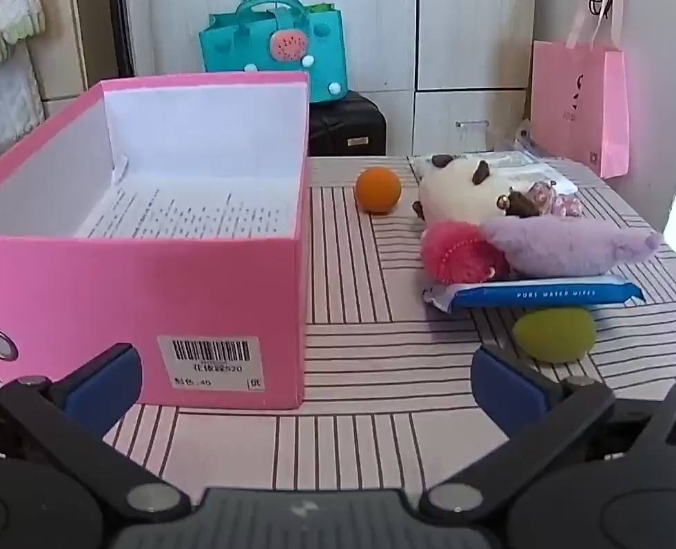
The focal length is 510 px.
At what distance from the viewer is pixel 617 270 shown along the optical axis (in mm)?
382

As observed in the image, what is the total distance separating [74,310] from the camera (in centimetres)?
22.4

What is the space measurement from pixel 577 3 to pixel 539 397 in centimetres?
125.5

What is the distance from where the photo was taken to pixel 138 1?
1.002 metres

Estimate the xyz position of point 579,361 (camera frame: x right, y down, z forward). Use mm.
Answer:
(156, 58, 303)

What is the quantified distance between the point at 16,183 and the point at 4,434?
28.6 centimetres

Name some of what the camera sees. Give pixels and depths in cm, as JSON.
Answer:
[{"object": "green ball", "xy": [554, 333], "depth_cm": 28.6}, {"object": "striped tabletop", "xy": [368, 356], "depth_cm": 30.9}, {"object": "panda toy", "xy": [464, 194], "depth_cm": 36.0}, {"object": "orange ball", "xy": [378, 191], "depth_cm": 43.5}, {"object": "big pink box", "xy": [134, 246], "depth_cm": 20.3}, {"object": "purple plush", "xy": [568, 246], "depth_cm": 27.8}]

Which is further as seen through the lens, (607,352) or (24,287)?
(607,352)

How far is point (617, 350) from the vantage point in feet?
1.007

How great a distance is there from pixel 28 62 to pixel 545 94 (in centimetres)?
130.7

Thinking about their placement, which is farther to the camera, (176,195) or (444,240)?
(176,195)

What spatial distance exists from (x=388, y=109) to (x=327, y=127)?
0.312m

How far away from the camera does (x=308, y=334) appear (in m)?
0.325

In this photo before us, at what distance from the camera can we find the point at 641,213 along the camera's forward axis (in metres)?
0.918

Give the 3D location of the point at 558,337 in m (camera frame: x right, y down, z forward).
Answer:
(0.132, 0.039, 0.287)

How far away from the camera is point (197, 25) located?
106.8cm

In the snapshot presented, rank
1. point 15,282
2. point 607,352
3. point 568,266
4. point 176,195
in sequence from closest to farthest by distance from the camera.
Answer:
point 15,282 < point 568,266 < point 607,352 < point 176,195

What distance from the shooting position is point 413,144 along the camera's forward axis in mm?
1366
